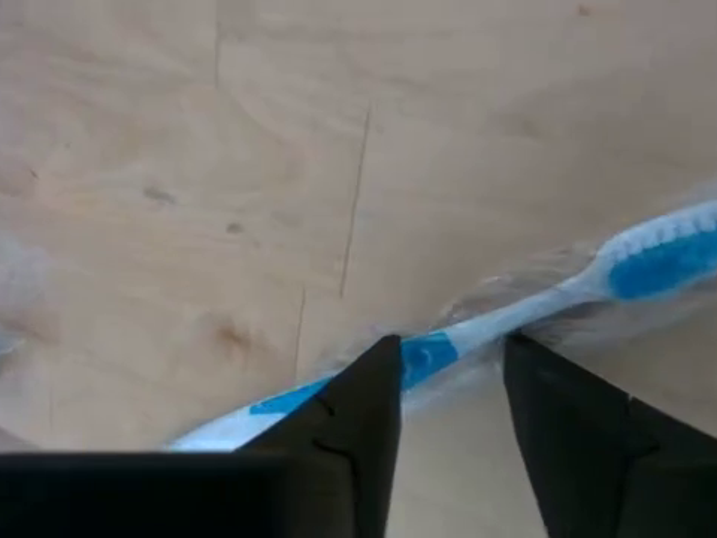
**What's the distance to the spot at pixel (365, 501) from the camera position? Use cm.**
The spot at pixel (365, 501) sits about 6.4 cm away.

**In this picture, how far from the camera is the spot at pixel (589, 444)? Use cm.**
The camera is 6.4 cm from the spot at pixel (589, 444).

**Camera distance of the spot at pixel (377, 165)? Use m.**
The depth is 0.114 m.

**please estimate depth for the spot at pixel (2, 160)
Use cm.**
Roughly 16.1 cm from the viewpoint.

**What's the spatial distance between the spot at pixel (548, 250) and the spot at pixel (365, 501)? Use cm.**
Roughly 6.6 cm.

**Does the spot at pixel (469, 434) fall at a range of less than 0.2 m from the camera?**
Yes.

